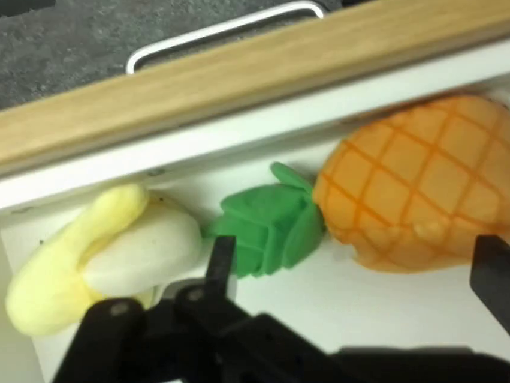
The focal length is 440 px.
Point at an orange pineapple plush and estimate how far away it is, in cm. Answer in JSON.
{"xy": [429, 182], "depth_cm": 18.2}
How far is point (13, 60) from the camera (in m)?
1.016
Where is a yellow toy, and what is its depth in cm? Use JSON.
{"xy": [114, 254], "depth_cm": 22.9}
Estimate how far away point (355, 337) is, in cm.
27.8
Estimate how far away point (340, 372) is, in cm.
7.9
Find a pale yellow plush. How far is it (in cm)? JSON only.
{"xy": [51, 296], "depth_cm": 23.6}
